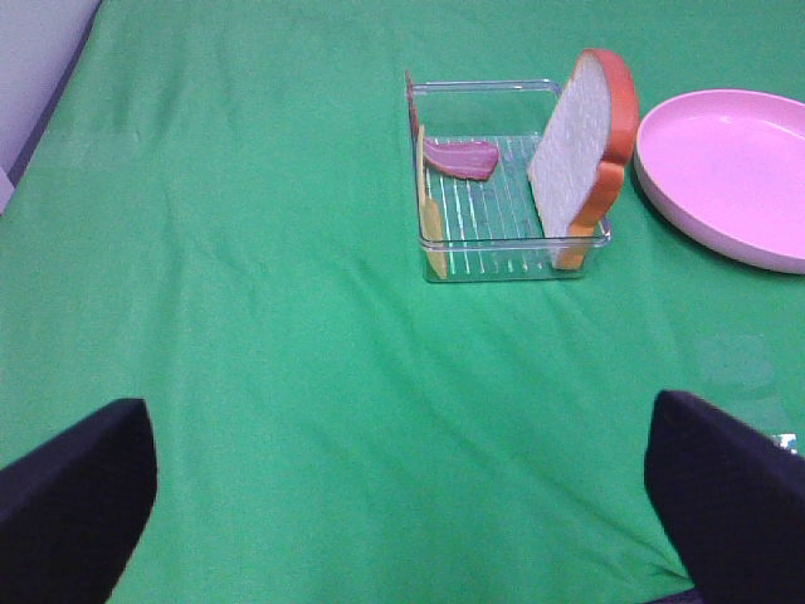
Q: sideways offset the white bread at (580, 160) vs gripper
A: Right by 12.8 cm
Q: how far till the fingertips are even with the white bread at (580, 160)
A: 32.1 cm
